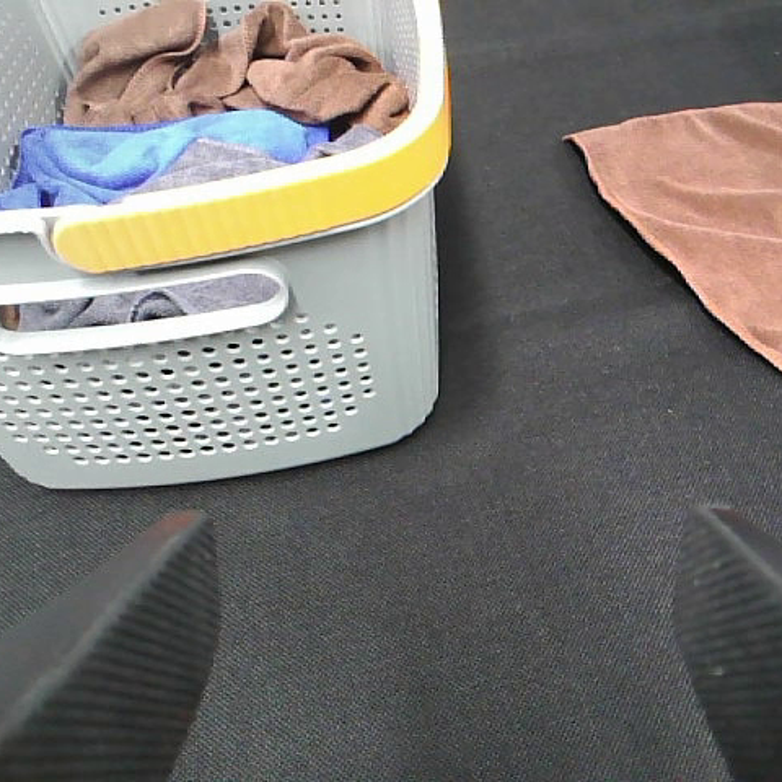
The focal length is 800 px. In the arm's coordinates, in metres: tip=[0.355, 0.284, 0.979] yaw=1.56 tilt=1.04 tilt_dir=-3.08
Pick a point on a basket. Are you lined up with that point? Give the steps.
Basket: pixel (315, 373)
Where the gripper would land if it went straight down: below the picture
Offset right in the picture ≈ -0.072 m
Offset up in the picture ≈ 0.164 m
Picture right, in the arm's axes = (cos(yaw), sin(yaw)) = (cos(1.56), sin(1.56)) = (0.011, 1.000)
Picture up, in the arm's axes = (-sin(yaw), cos(yaw)) = (-1.000, 0.011)
Move = offset right × picture right + offset up × picture up = -0.072 × (0.011, 1.000) + 0.164 × (-1.000, 0.011) = (-0.165, -0.070) m
Goal = tip + move = (0.355, 0.284) + (-0.165, -0.070) = (0.190, 0.214) m
Distance to move = √((-0.165)² + (-0.070)²) = 0.179 m
Lined up (within 0.02 m)? 0.179 ≥ 0.02, so no
